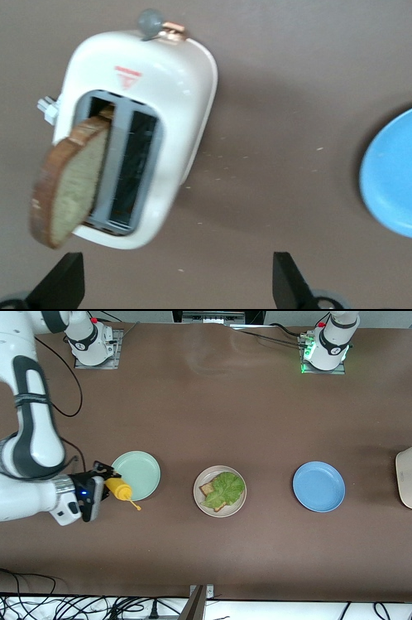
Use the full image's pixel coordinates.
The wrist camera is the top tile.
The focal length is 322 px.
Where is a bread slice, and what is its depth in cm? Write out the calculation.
Location: (68, 183)
Edges: (50, 247), (81, 122)
Span in the image = √((81 - 50)² + (247 - 122)²) = 129 px
Real span ≈ 10.8 cm
Distance = focal length × real span / span in the image = 322 × 10.8 / 129 = 27.0 cm
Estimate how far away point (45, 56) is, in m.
0.46
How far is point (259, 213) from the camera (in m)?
0.49
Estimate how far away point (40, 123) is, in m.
0.49
